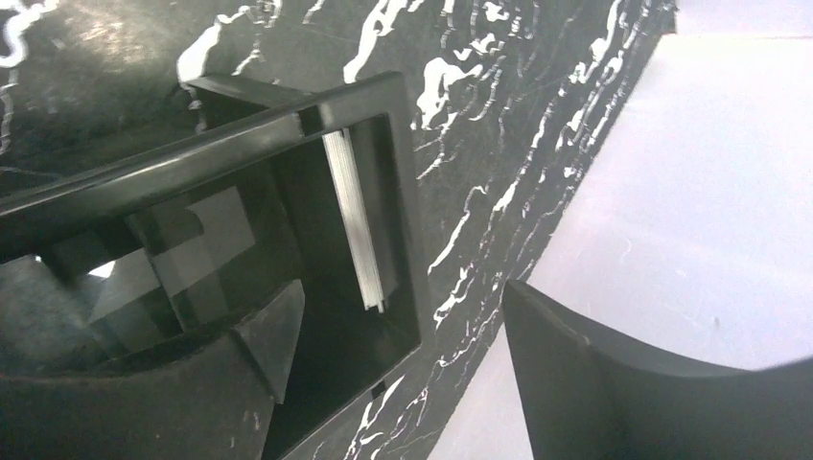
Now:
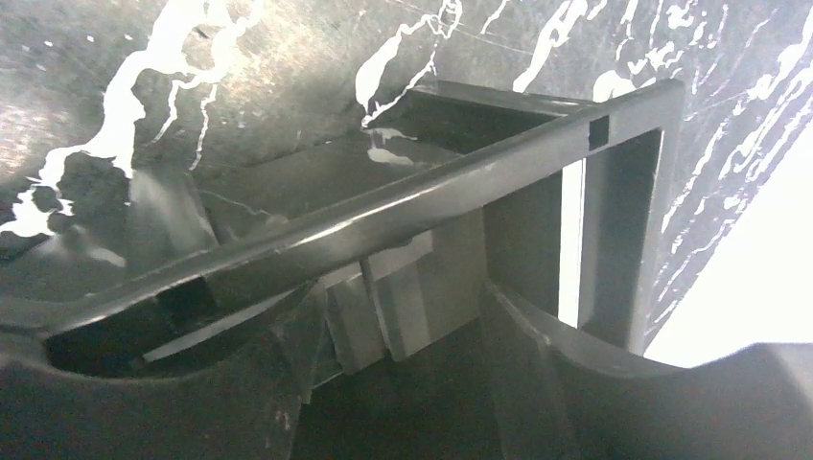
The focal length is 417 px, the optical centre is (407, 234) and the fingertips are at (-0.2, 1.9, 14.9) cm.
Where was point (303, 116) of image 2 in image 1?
[124, 102]
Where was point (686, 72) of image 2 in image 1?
[510, 59]
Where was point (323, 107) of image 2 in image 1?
[145, 93]
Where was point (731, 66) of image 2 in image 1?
[550, 55]
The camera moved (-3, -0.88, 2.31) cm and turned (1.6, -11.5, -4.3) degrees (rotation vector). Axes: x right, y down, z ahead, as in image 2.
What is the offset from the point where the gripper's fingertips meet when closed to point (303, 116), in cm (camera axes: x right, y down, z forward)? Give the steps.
Match in image 1: (124, 102)
Lens distortion: small
With the camera's turn undone = (124, 102) rotated by (-1.6, 11.5, 4.3) degrees = (243, 112)
Parallax in x = 243 − 303 = -60 px
Pixels from centre = 243 − 407 = -164 px
Depth = (focal length × move right − pixels from centre × move ahead) / parallax = (417 × (-3) − (-164) × 2.31) / (-60) = (-1251 − (-378.84)) / (-60) = -872.16 / (-60) = 14.5 cm
Right of the camera = (x − centre x) × depth / focal length = (303 − 407) × 14.5 / 417 = -3.6 cm
Down from the camera = (y − centre y) × depth / focal length = (116 − 234) × 14.5 / 417 = -4.1 cm
Offset = (right, down, depth) − fingertips = (-3.6, -4.1, 14.5) − (-0.2, 1.9, 14.9) = (-3.4, -6.0, -0.4) cm
Between the fingers? no
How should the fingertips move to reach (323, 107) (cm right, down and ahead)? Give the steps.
Match in image 1: (145, 93)
Lens distortion: small
With the camera's turn undone = (145, 93) rotated by (-1.6, 11.5, 4.3) degrees = (261, 104)
Parallax in x = 261 − 323 = -62 px
Pixels from centre = 261 − 407 = -146 px
Depth = (focal length × move right − pixels from centre × move ahead) / parallax = (417 × (-3) − (-146) × 2.31) / (-62) = (-1251 − (-337.26)) / (-62) = -913.74 / (-62) = 14.7 cm
Right of the camera = (x − centre x) × depth / focal length = (323 − 407) × 14.7 / 417 = -3.0 cm
Down from the camera = (y − centre y) × depth / focal length = (107 − 234) × 14.7 / 417 = -4.5 cm
Offset = (right, down, depth) − fingertips = (-3.0, -4.5, 14.7) − (-0.2, 1.9, 14.9) = (-2.8, -6.4, -0.2) cm
Between the fingers? no
